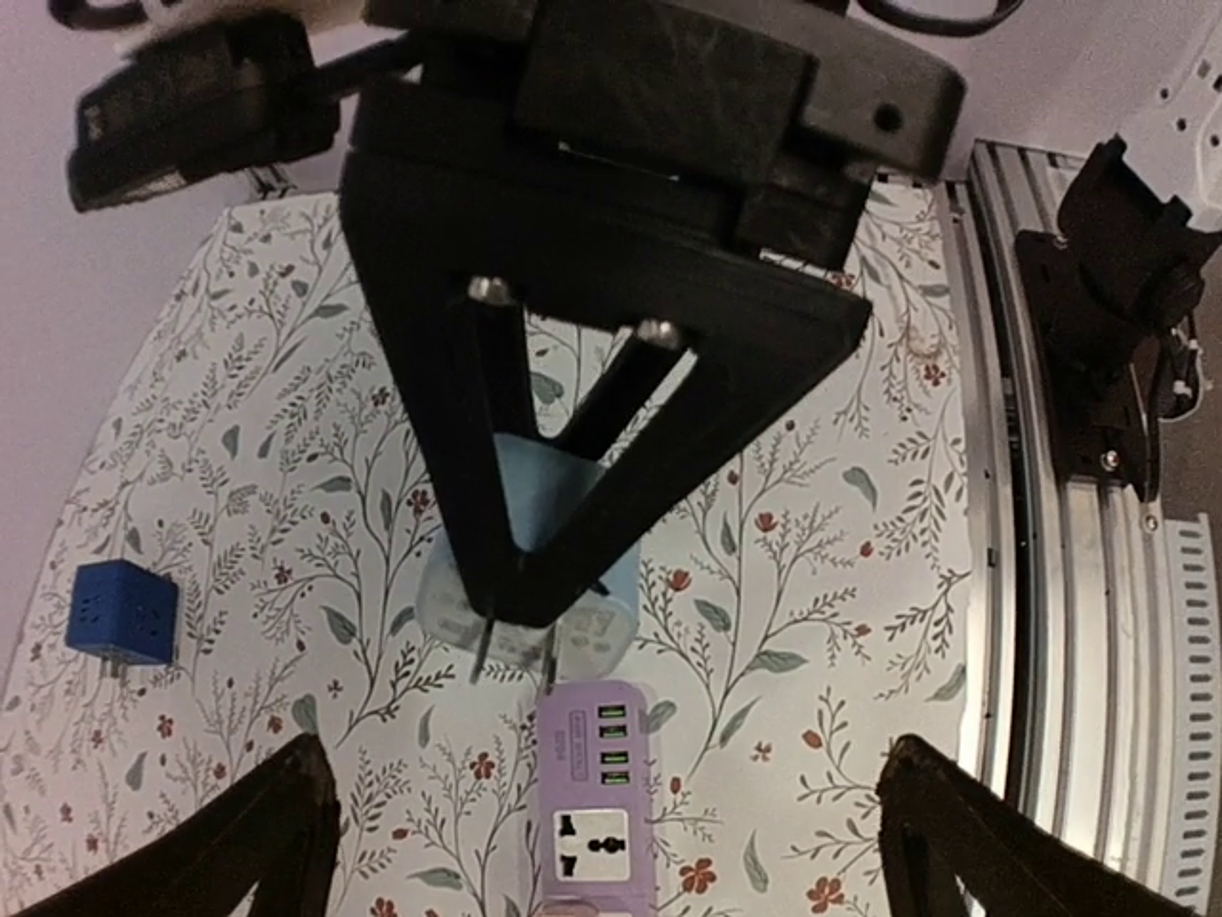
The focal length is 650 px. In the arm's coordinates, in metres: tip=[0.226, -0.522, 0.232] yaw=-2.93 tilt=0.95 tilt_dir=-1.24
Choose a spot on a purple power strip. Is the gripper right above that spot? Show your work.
Purple power strip: at (594, 805)
Going straight down, the gripper lands at: (682, 779)
Offset right in the picture ≈ -0.038 m
Offset up in the picture ≈ -0.011 m
Picture right, in the arm's axes = (cos(yaw), sin(yaw)) = (cos(-2.93), sin(-2.93)) = (-0.978, -0.210)
Picture up, in the arm's axes = (-sin(yaw), cos(yaw)) = (0.210, -0.978)
Move = offset right * picture right + offset up * picture up = -0.038 * (-0.978, -0.210) + (-0.011) * (0.210, -0.978) = (0.035, 0.019) m
New position = tip + move = (0.226, -0.522) + (0.035, 0.019) = (0.261, -0.503) m
Distance to move = sqrt(0.035^2 + 0.019^2) = 0.040 m
Lined up (within 0.02 m)? 0.040 >= 0.02, so no
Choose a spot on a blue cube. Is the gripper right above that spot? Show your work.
Blue cube: at (121, 612)
Going straight down, the gripper lands at: (682, 779)
Offset right in the picture ≈ -0.344 m
Offset up in the picture ≈ 0.069 m
Picture right, in the arm's axes = (cos(yaw), sin(yaw)) = (cos(-2.93), sin(-2.93)) = (-0.978, -0.210)
Picture up, in the arm's axes = (-sin(yaw), cos(yaw)) = (0.210, -0.978)
Move = offset right * picture right + offset up * picture up = -0.344 * (-0.978, -0.210) + 0.069 * (0.210, -0.978) = (0.351, 0.005) m
New position = tip + move = (0.226, -0.522) + (0.351, 0.005) = (0.577, -0.517) m
Distance to move = sqrt(0.351^2 + 0.005^2) = 0.351 m
Lined up (within 0.02 m)? 0.351 >= 0.02, so no
